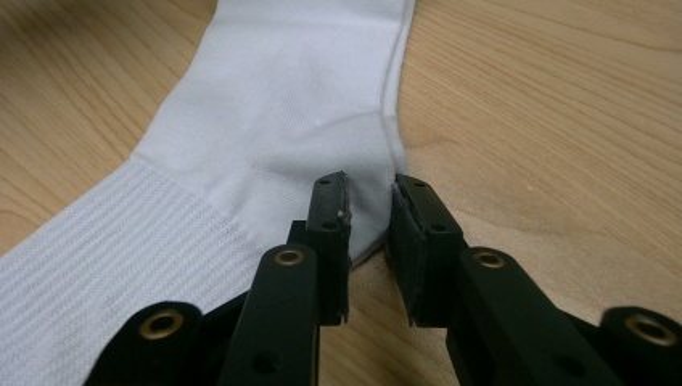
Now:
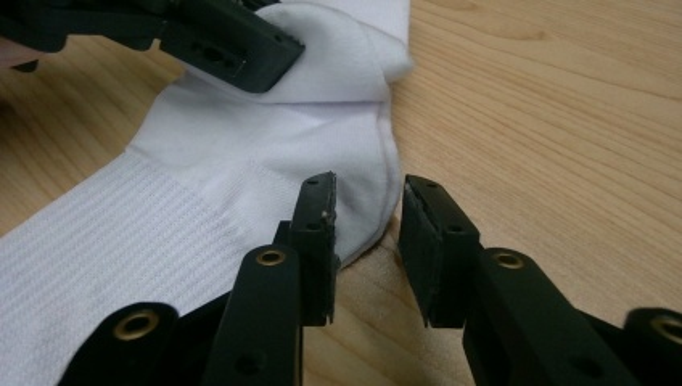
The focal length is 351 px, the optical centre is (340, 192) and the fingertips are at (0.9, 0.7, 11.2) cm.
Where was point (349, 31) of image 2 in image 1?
out of view
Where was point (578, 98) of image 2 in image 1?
[563, 47]
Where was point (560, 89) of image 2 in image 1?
[547, 37]
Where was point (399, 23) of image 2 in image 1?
out of view
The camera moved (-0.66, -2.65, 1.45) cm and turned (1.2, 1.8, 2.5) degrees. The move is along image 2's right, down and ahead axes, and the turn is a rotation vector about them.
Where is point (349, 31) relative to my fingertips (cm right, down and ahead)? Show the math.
Match in image 1: out of view, so can't triangulate
Estimated depth ≈ 10.8 cm
Right of the camera = (x − centre x) × depth / focal length = (349 − 340) × 10.8 / 351 = 0.3 cm
Down from the camera = (y − centre y) × depth / focal length = (31 − 192) × 10.8 / 351 = -5.0 cm
From the fingertips = (right, down, depth) − fingertips = (0.3, -5.0, 10.8) − (0.9, 0.7, 11.2) = (-0.6, -5.7, -0.4) cm
If I closed now, would that point be between the fingertips? no
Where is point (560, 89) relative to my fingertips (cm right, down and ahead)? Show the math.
Match in image 1: (547, 37)
Lens distortion: small
With the camera's turn undone = (547, 37) rotated by (-1.2, -1.8, -2.5) degrees = (524, 40)
Disparity in y = 40 − 89 = -49 px
Pixels from centre = 40 − 192 = -152 px
Depth = (focal length × move down − pixels from centre × move ahead) / disparity = (351 × (-2.65) − (-152) × 1.45) / (-49) = (-930.15 − (-220.4)) / (-49) = -709.75 / (-49) = 14.5 cm
Right of the camera = (x − centre x) × depth / focal length = (560 − 340) × 14.5 / 351 = 9.1 cm
Down from the camera = (y − centre y) × depth / focal length = (89 − 192) × 14.5 / 351 = -4.3 cm
From the fingertips = (right, down, depth) − fingertips = (9.1, -4.3, 14.5) − (0.9, 0.7, 11.2) = (8.2, -5.0, 3.3) cm
If I closed now, would that point be between the fingertips? no
